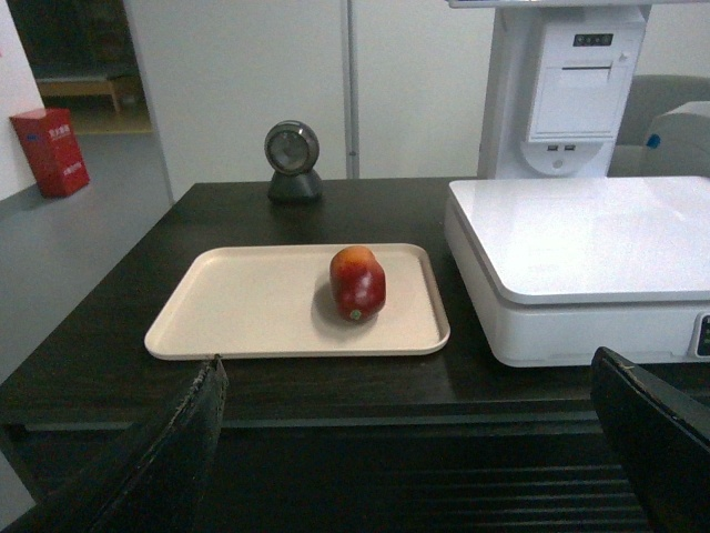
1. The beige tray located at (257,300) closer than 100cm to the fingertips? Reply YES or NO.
YES
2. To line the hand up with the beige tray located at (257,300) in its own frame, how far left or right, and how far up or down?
left 13.3cm and down 21.9cm
